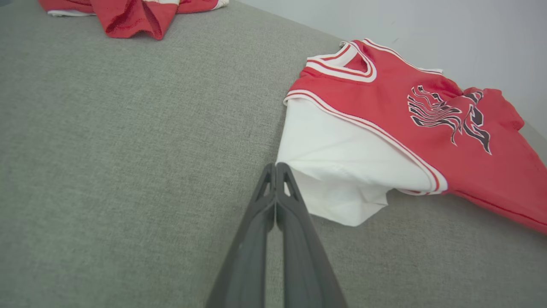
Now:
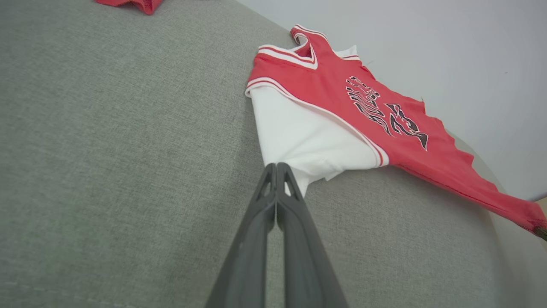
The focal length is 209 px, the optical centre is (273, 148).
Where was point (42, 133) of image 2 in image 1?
[76, 175]
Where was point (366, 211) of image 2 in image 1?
[401, 216]
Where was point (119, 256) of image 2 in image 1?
[155, 285]
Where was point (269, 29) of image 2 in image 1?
[279, 28]
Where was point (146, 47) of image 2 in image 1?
[159, 74]
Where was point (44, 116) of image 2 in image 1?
[76, 159]
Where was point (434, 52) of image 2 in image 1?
[470, 18]
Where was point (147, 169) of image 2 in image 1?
[172, 197]
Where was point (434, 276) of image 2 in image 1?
[485, 280]
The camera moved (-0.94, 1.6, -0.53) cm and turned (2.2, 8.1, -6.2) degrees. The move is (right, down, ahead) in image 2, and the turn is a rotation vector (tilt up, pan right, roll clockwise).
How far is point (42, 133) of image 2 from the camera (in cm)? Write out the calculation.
Same point in image 1: (76, 175)
Lens distortion: too large to triangulate
Depth by eye: about 11.2 cm
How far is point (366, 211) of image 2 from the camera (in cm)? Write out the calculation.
Same point in image 1: (401, 216)
Lens distortion: small
Without the rotation = (401, 216) rotated by (-2.2, -8.1, 6.2) degrees = (357, 231)
Shift in y = 231 - 211 = 20 px
Pixels from centre = 231 - 148 = 83 px
Depth = (focal length * move down - pixels from centre * move ahead) / shift = (209 * 1.6 - 83 * (-0.53)) / 20 = (334.4 - (-43.99)) / 20 = 378.39 / 20 = 18.9 cm
